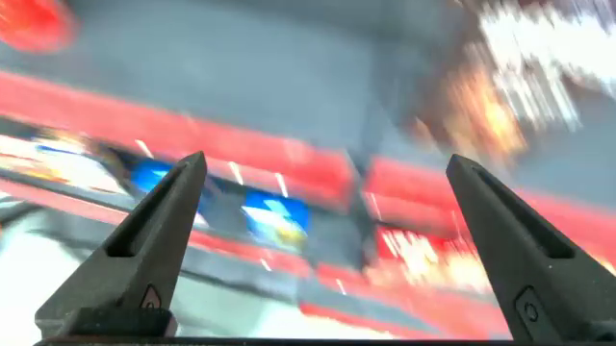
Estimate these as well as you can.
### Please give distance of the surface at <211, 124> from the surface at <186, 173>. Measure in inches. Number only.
7.3

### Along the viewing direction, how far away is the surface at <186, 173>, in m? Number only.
0.106

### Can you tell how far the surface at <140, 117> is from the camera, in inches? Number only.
11.0

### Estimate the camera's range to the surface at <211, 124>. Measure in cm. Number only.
28.0

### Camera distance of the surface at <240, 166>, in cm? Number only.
28.6

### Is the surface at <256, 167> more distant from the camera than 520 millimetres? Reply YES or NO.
NO

